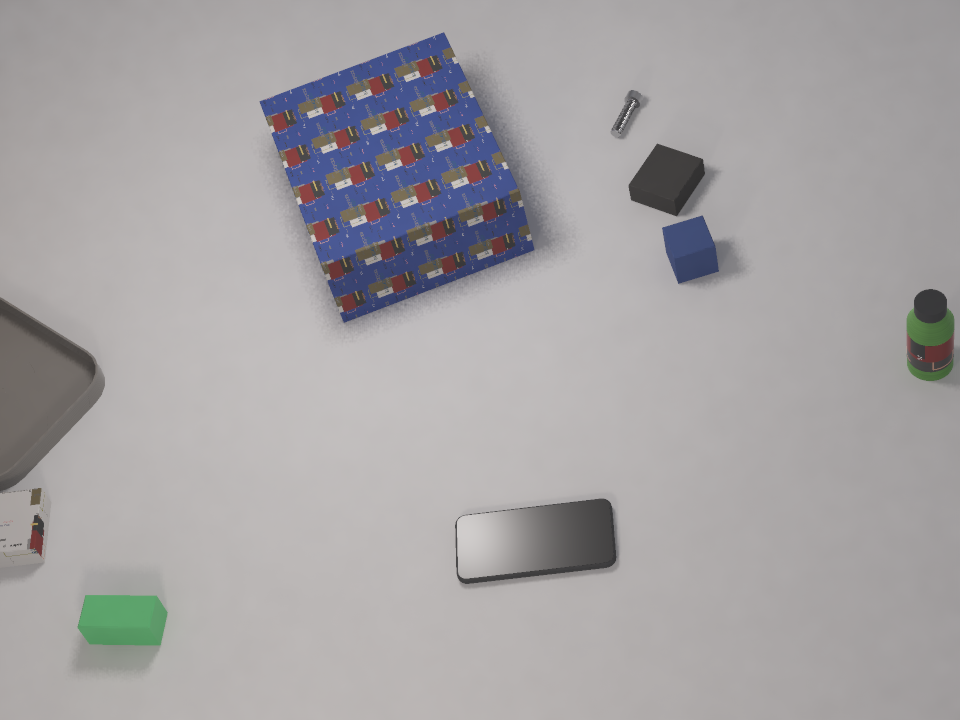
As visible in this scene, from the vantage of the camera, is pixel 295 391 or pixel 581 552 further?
pixel 295 391

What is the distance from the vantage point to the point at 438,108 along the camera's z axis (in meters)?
2.090

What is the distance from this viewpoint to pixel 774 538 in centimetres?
183.6

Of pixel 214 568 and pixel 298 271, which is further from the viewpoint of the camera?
pixel 298 271

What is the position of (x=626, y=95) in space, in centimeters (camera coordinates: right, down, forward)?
(15.9, -28.7, 216.5)

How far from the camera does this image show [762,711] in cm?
174.0

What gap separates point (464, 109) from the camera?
2082 mm

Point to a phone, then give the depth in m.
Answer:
[535, 541], 1.871 m

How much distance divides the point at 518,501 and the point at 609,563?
11.8 cm

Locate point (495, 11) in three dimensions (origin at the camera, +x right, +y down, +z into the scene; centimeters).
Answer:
(1.8, -40.2, 229.8)

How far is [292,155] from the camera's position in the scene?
208.9 centimetres

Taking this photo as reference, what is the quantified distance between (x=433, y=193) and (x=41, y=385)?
1.519 feet

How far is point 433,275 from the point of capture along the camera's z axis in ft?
6.762

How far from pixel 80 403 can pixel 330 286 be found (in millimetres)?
287

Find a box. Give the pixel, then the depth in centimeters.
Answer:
(397, 176), 204.5 centimeters

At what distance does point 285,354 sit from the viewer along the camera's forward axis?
6.768 feet

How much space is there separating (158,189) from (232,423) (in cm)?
34.6

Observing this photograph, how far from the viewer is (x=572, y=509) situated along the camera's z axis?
188.4cm
